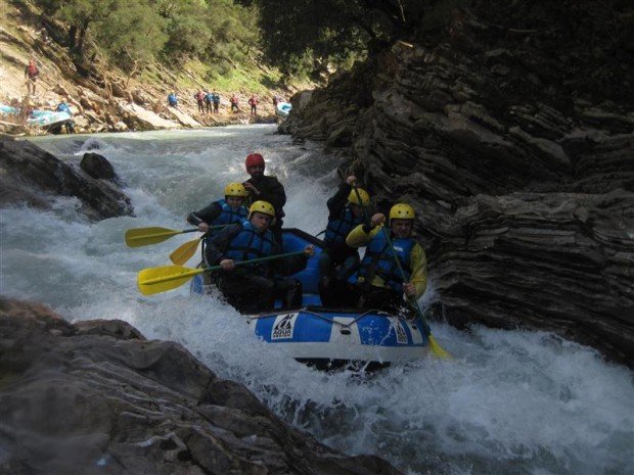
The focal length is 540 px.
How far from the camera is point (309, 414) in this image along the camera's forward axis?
14.1ft

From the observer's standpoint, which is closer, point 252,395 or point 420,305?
point 252,395

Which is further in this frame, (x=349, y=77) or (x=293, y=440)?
(x=349, y=77)

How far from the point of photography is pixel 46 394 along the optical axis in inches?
94.4

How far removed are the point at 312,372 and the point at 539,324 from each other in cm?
236

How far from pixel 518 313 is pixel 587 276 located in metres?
0.79

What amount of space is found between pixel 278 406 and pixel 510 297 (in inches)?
105

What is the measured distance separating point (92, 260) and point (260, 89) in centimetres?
3388

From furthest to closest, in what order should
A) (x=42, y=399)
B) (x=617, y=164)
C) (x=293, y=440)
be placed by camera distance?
1. (x=617, y=164)
2. (x=293, y=440)
3. (x=42, y=399)

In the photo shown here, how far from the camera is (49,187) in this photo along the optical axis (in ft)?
31.6

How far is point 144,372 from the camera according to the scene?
3068 millimetres

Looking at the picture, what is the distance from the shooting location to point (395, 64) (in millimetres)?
10242

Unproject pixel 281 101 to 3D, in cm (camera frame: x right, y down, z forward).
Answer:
(-238, -919, 3625)

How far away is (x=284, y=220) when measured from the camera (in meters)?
10.5

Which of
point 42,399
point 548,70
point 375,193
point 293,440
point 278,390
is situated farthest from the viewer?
point 375,193

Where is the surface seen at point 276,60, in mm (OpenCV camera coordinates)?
(-1167, -5109, 15500)

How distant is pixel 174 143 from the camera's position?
1784cm

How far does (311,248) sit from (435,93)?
3.52 metres

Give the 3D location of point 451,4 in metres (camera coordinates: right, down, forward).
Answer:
(2.28, -3.95, 9.09)

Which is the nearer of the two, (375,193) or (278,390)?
(278,390)

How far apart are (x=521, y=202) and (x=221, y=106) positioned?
95.9 ft

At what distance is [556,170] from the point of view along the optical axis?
19.9 ft

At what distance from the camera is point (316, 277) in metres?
6.14
